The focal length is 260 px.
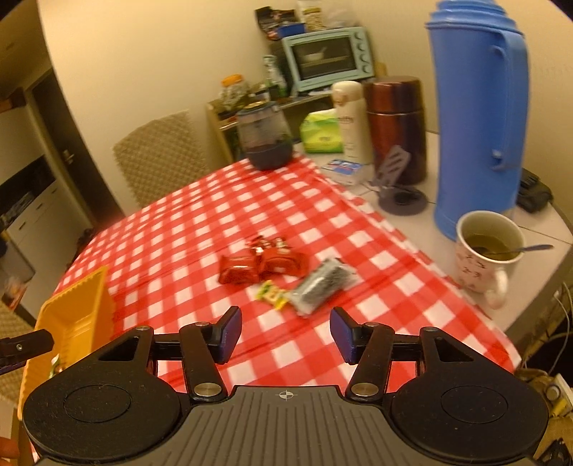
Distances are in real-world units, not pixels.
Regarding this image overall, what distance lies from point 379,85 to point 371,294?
33.8 cm

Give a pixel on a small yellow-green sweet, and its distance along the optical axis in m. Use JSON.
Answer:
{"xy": [273, 295], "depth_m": 0.338}

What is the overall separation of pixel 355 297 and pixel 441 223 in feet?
0.582

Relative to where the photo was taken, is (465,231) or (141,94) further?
(141,94)

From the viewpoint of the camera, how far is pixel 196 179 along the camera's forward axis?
4.207 ft

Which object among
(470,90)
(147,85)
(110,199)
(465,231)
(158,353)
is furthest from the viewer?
(110,199)

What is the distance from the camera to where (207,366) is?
6.8 centimetres

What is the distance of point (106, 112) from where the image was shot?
1.106 meters

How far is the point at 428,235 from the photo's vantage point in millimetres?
355

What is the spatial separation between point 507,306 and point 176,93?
1584 mm

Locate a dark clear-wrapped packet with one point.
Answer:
(324, 283)

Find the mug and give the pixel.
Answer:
[484,251]

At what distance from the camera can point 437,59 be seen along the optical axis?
217mm

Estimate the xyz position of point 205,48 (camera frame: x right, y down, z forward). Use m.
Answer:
(-0.437, -1.080, 1.106)

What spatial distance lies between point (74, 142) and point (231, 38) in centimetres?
251.3

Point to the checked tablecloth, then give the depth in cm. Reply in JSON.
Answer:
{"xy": [201, 222], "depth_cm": 55.3}

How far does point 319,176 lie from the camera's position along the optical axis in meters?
0.539

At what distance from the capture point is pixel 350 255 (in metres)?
0.367

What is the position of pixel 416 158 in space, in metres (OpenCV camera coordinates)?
(0.239, -0.162, 0.428)

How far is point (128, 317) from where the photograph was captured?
15.37 inches

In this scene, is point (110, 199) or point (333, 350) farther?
point (110, 199)
